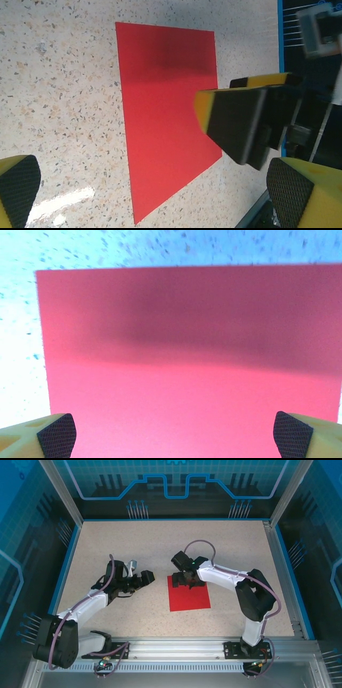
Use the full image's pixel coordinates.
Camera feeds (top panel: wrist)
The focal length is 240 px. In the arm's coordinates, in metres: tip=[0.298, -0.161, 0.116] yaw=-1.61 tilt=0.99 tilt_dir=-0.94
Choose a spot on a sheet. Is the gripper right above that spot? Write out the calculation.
Sheet: at (161, 112)
Where the gripper would land: (33, 136)
Offset right in the image ≈ 0.139 m
Offset up in the image ≈ 0.011 m
Image right, in the arm's axes = (cos(yaw), sin(yaw)) = (cos(-1.61), sin(-1.61)) = (-0.039, -0.999)
Image up, in the arm's axes = (-sin(yaw), cos(yaw)) = (0.999, -0.039)
Move = offset right × image right + offset up × image up = 0.139 × (-0.039, -0.999) + 0.011 × (0.999, -0.039) = (0.006, -0.139) m
Target = tip + move = (0.298, -0.161) + (0.006, -0.139) = (0.304, -0.300) m
Distance to move = √(0.006² + (-0.139)²) = 0.139 m
Lined up (within 0.02 m)? 0.139 ≥ 0.02, so no
